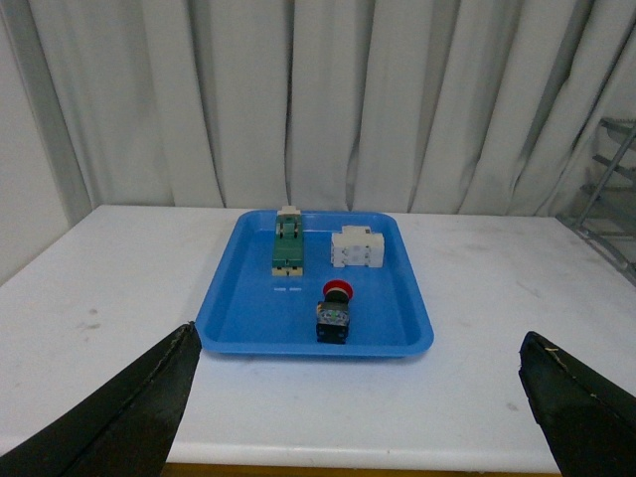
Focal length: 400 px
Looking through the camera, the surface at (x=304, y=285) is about 0.552 meters away.
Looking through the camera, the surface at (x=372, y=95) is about 0.611 meters away.
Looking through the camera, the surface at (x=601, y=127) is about 0.652 meters away.
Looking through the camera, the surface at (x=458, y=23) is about 0.552 meters away.
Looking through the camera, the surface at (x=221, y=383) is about 0.409 meters away.
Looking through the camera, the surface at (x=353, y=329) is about 0.479 meters away.
